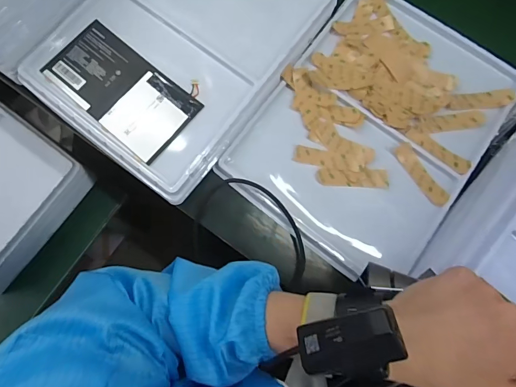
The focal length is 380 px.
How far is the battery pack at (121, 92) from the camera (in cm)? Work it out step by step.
Edge pixels: (71, 41), (176, 136)
Actual size ≈ 16.4 cm
Apparent size = sqrt((176 - 71)^2 + (136 - 41)^2) = 142 px
Depth = focal length * actual size / apparent size = 380 * 16.4 / 142 = 43.9 cm
